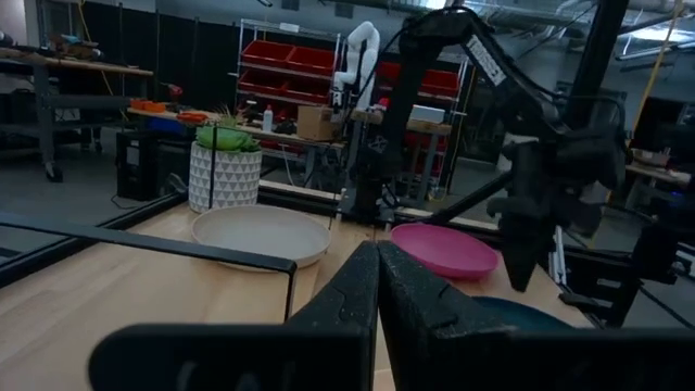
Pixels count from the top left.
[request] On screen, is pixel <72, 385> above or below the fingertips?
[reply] below
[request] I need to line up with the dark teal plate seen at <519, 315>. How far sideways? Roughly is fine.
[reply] right 9 inches
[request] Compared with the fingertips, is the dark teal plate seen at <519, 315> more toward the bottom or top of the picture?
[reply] bottom
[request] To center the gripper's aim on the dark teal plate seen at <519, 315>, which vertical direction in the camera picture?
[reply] down
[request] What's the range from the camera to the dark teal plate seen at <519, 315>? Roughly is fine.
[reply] 19 inches
